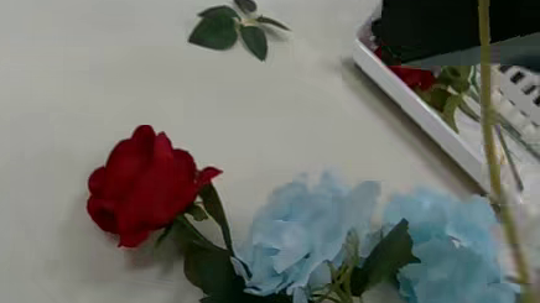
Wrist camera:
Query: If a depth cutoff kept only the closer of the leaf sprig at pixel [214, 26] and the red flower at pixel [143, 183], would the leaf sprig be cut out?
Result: yes
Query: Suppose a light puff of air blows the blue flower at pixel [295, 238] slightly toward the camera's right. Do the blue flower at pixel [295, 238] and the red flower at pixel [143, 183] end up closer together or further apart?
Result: further apart
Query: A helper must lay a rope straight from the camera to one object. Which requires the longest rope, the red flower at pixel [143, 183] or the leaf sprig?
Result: the leaf sprig
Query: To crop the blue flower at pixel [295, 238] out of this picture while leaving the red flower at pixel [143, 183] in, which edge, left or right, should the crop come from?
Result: right
